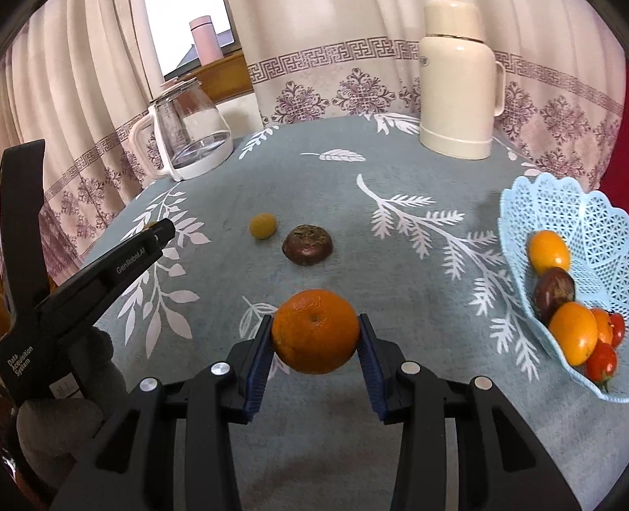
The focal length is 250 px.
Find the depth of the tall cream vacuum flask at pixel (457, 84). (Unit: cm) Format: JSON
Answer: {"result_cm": 23.1}
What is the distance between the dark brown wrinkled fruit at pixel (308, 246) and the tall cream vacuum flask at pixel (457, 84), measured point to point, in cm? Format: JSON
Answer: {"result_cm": 29.6}
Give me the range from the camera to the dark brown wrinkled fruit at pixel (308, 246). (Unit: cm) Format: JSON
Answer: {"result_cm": 20.2}
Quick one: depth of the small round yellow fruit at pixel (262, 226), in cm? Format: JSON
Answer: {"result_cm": 24.1}
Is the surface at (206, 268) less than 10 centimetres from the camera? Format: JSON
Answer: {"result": false}
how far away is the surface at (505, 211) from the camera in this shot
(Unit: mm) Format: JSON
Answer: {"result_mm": 144}
